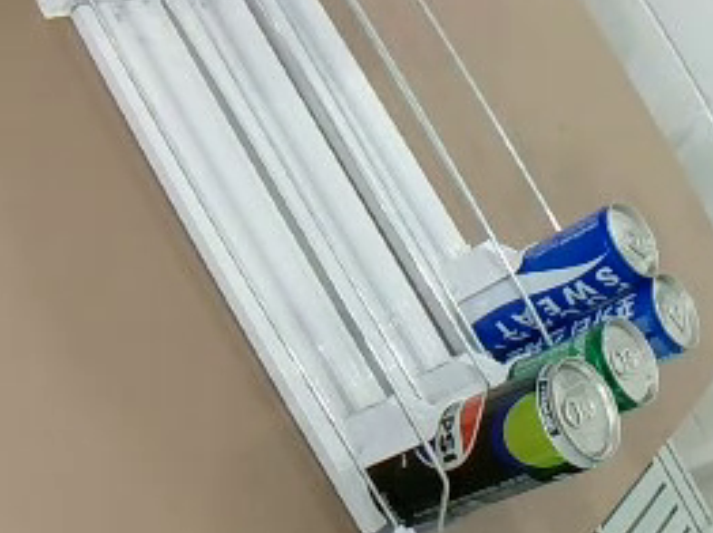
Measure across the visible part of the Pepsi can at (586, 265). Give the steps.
Physical span ≈ 13.5 cm
Opposite edges: (477, 338), (647, 225)
Span in the image = √((647 − 477)² + (338 − 225)²) = 204 px
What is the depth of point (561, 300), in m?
0.608
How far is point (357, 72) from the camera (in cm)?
68.7
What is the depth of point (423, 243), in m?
0.660
